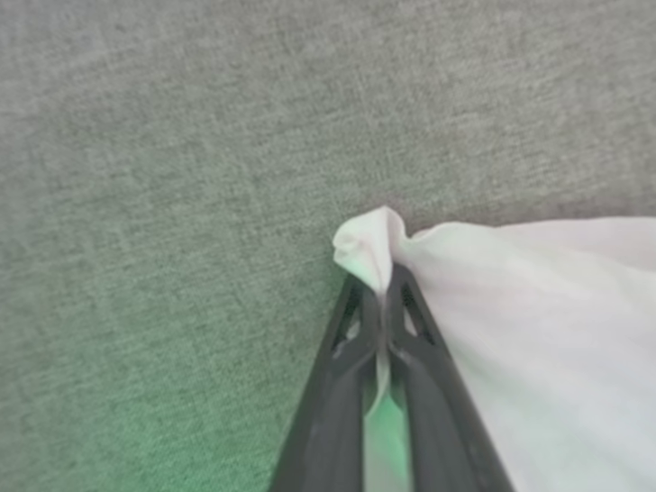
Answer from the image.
What's the range from the camera to the spot at pixel [193, 371]? Reply in plain English.
About 107 mm.
What's the range from the camera to the spot at pixel [598, 60]? Reply in plain English.
About 95 mm.
What's the range from the camera to the spot at pixel [285, 31]? Reply in plain English.
About 100 mm.
What's the range from the camera to the spot at pixel [458, 216]? Reply in plain English.
About 100 mm.
What's the range from the camera to the spot at pixel [132, 121]? Reply in plain English.
About 104 mm.
What's the range from the camera to the spot at pixel [460, 58]? Reply in plain English.
About 97 mm.
How far back from the lens is the spot at pixel [560, 115]? Reply in plain English.
Estimated at 96 mm.
